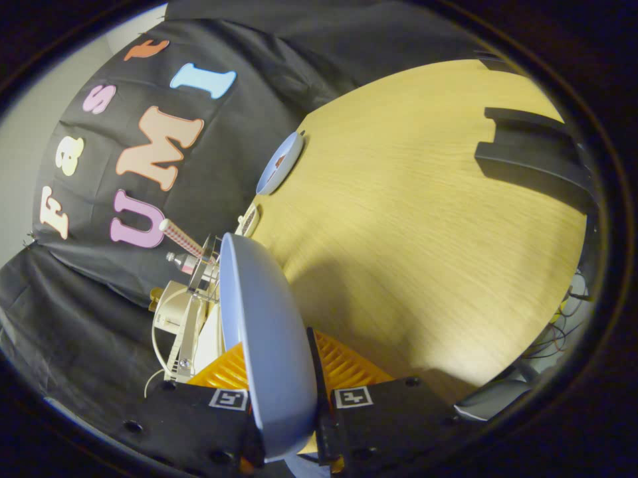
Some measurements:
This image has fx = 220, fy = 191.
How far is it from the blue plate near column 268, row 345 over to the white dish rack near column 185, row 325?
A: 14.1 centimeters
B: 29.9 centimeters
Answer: B
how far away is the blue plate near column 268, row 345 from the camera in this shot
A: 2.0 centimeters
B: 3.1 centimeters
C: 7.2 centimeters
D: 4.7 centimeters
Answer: C
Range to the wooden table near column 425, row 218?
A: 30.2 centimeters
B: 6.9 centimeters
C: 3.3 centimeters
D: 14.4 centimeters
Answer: D
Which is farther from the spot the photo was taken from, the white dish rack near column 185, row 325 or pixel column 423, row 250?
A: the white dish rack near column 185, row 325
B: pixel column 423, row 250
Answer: A
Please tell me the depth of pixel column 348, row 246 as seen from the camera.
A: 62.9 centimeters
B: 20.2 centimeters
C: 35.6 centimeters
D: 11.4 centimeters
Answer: B
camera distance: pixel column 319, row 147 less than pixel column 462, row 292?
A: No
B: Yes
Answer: A
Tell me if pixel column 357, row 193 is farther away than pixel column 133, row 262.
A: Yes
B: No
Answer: B
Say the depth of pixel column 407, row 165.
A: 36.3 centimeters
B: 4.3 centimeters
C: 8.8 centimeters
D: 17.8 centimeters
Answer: D
